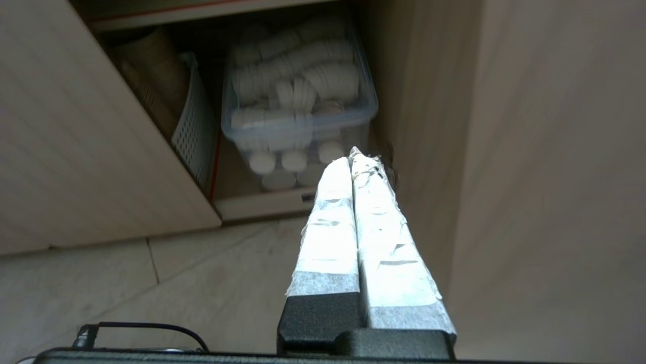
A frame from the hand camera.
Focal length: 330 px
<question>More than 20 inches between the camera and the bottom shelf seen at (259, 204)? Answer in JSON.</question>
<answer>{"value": true}</answer>
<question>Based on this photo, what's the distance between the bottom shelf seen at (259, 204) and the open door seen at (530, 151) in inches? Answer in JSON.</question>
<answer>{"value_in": 23.8}</answer>
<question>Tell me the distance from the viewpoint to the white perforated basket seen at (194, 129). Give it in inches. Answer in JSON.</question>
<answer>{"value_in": 29.2}</answer>
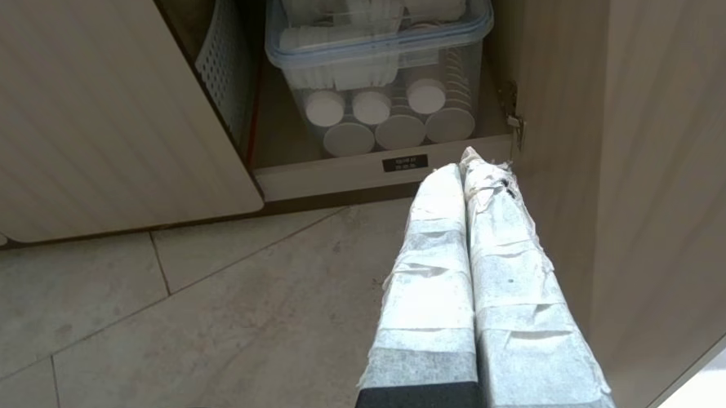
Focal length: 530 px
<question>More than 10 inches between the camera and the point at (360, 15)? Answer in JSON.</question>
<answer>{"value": true}</answer>
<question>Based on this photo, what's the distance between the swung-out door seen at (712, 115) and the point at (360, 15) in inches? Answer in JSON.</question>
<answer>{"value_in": 21.2}</answer>
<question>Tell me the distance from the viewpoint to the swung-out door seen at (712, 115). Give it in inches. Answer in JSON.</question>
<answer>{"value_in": 11.6}</answer>
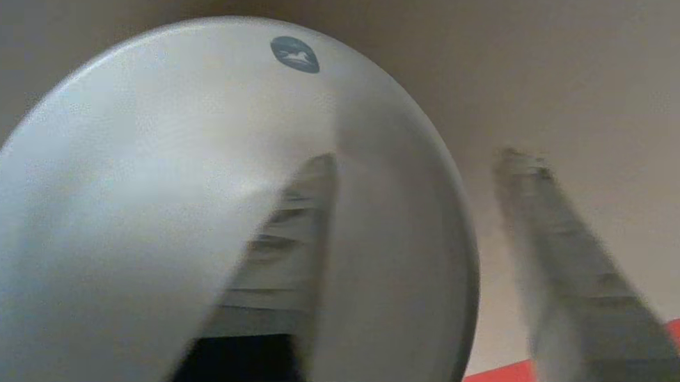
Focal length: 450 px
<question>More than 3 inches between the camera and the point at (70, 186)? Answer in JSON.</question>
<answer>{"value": true}</answer>
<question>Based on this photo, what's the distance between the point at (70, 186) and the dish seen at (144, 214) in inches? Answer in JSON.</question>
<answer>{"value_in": 0.9}</answer>
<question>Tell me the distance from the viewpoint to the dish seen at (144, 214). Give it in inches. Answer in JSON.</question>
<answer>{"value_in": 5.8}</answer>
